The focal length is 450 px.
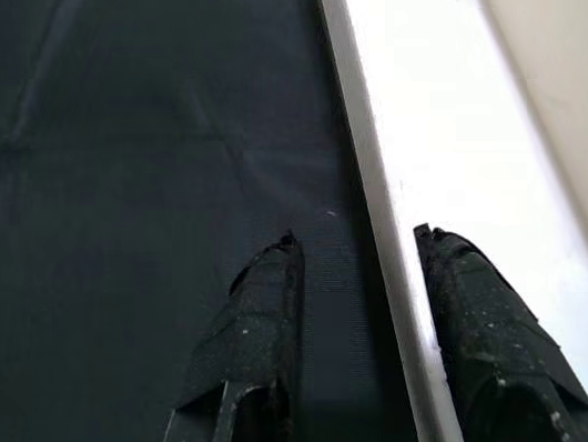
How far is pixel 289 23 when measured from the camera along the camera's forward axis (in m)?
0.176

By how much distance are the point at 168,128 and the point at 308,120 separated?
47 mm

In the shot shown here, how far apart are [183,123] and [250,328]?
97 mm

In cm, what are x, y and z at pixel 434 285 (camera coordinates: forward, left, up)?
(8.0, -2.5, -1.2)

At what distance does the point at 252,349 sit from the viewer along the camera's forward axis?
0.221 ft

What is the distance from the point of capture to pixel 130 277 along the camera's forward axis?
12.3 centimetres

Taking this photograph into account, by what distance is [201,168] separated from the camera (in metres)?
0.142

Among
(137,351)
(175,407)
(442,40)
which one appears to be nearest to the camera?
(175,407)

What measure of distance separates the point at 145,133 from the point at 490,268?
0.113 m

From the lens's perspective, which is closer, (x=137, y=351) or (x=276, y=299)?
(x=276, y=299)

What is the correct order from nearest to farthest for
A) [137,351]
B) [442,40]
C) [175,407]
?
[175,407], [137,351], [442,40]

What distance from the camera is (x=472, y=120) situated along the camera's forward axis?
16.5 cm

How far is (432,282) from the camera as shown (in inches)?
3.17

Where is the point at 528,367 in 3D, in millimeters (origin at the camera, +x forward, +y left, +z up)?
(65, -34, -21)

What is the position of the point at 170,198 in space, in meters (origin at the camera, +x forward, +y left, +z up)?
(0.136, 0.037, 0.007)

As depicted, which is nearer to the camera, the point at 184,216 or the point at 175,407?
the point at 175,407

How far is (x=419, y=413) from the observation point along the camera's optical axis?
8.6 centimetres

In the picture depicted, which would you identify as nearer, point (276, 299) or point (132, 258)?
point (276, 299)

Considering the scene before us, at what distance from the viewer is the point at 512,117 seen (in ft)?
0.535

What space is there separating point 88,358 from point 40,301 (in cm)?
2.0

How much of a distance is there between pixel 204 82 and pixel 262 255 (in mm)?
91

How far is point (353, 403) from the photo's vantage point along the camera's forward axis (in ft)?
0.372

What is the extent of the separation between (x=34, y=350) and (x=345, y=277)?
8.1cm
